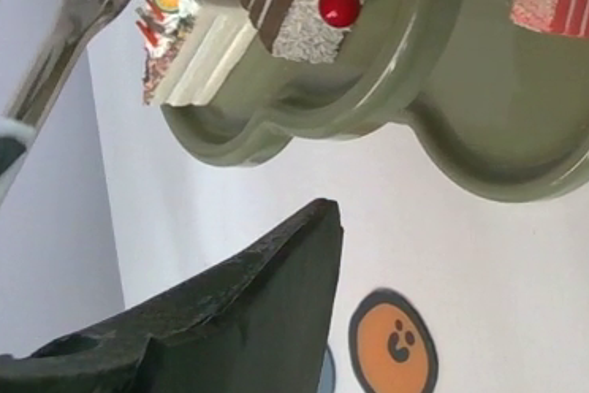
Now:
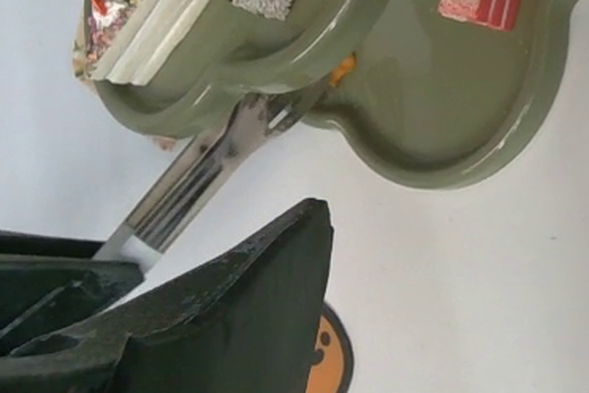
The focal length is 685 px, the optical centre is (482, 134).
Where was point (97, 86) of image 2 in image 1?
[163, 112]
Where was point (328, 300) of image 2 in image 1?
[411, 299]
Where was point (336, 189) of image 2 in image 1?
[415, 189]
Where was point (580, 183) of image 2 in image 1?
out of view
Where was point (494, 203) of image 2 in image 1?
[579, 221]
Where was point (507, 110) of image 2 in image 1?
out of view
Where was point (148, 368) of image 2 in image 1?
on the gripper
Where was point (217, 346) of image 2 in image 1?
on the gripper
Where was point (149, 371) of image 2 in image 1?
on the gripper
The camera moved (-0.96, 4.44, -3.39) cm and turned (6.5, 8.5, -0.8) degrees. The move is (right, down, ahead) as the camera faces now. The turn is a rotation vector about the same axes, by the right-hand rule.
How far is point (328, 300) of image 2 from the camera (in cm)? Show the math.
Match in image 1: (411, 299)
Lens distortion: small
Without the rotation = (411, 299) rotated by (-6.5, -8.5, 0.8) degrees = (298, 388)
Disparity in y = 388 - 300 = 88 px
Pixels from centre = 388 - 134 = 254 px
Depth = (focal length × move down - pixels from centre × move ahead) / disparity = (685 × 4.44 - 254 × (-3.39)) / 88 = (3041.4 - (-861.06)) / 88 = 3902.46 / 88 = 44.3 cm
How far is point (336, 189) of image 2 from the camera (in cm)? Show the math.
Match in image 1: (415, 189)
Lens distortion: small
Without the rotation = (415, 189) rotated by (-6.5, -8.5, 0.8) degrees = (307, 269)
Disparity in y = 269 - 189 = 80 px
Pixels from centre = 269 - 134 = 135 px
Depth = (focal length × move down - pixels from centre × move ahead) / disparity = (685 × 4.44 - 135 × (-3.39)) / 80 = (3041.4 - (-457.65)) / 80 = 3499.05 / 80 = 43.7 cm
